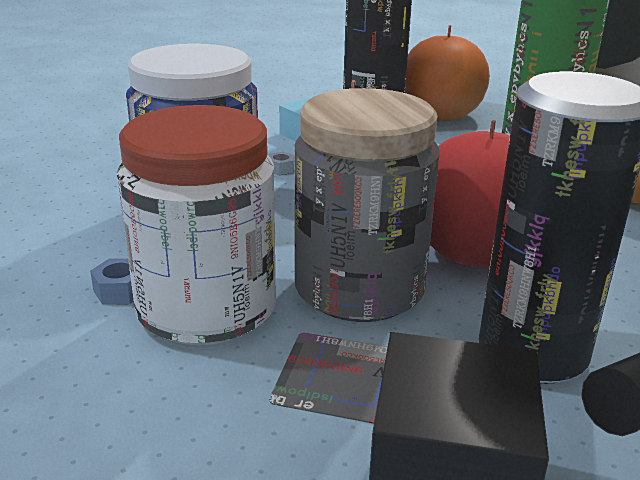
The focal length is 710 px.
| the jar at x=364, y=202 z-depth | 332 mm |
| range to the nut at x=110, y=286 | 376 mm |
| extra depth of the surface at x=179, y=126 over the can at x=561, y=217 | 44 mm |
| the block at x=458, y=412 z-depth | 236 mm |
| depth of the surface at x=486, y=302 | 337 mm |
